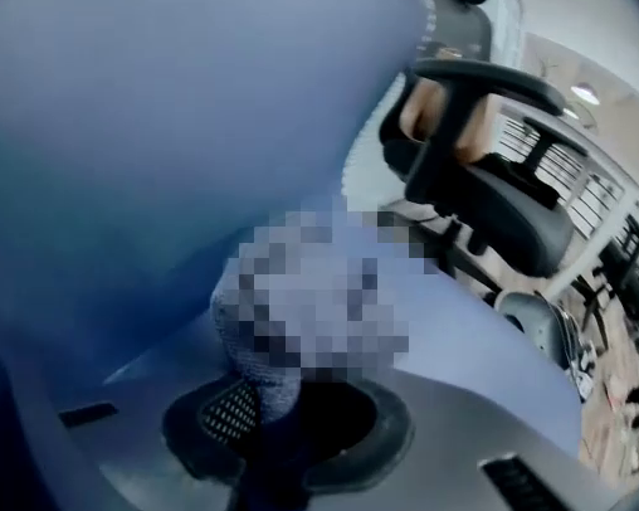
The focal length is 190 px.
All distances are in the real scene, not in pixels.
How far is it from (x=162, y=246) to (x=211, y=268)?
3.6 centimetres

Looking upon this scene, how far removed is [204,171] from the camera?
0.070m

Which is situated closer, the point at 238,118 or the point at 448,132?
the point at 238,118

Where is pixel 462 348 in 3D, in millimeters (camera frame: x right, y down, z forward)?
(114, 72, 126)

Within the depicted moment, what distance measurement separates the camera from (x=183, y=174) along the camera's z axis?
6.2 cm

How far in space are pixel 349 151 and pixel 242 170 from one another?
0.356ft

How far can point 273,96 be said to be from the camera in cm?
7.3

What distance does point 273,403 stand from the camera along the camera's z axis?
79 millimetres

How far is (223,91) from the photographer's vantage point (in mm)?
56

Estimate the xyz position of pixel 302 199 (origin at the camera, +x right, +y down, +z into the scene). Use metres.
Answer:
(-0.013, -0.044, 0.145)

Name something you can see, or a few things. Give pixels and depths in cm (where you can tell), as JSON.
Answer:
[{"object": "cloth", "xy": [268, 393], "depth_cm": 7.9}, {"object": "pale seat", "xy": [498, 354]}]

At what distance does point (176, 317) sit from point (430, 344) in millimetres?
174

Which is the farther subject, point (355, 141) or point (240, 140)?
point (355, 141)

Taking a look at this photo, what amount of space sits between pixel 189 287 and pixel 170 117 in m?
0.088

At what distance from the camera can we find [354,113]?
0.127 m

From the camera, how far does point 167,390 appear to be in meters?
0.078

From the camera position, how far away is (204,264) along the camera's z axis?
9.7 centimetres

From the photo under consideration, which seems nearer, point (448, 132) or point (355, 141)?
point (355, 141)
